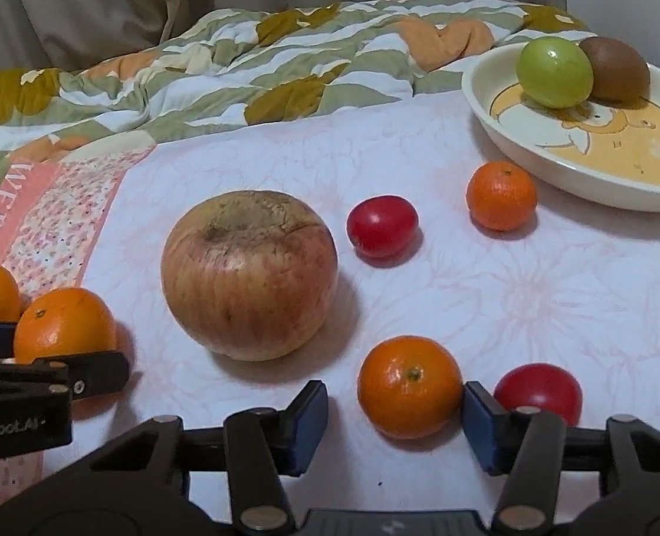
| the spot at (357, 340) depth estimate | 7.4in |
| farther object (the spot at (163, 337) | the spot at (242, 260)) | the spot at (163, 337) |
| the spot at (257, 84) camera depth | 32.0in |
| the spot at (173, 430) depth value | 3.5in |
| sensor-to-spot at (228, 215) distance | 6.5in |
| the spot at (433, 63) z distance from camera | 29.3in |
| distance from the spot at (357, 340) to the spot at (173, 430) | 4.3in |
